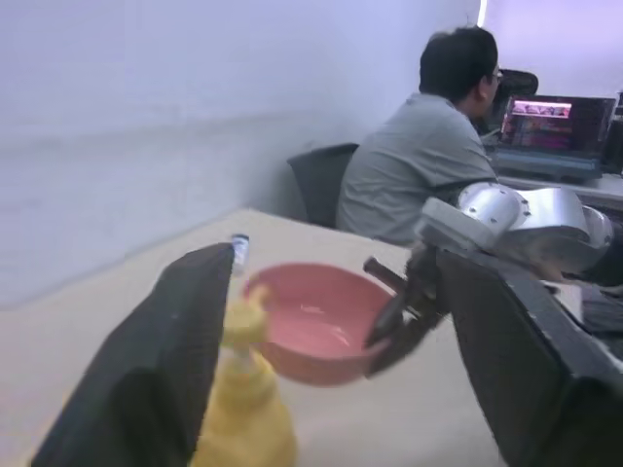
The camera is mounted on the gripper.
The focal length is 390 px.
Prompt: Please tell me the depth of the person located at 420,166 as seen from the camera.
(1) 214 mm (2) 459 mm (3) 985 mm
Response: (3)

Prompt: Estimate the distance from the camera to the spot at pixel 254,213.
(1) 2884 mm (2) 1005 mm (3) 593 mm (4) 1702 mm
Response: (2)

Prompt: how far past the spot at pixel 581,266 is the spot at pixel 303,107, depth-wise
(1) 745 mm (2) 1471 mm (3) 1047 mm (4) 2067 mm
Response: (1)

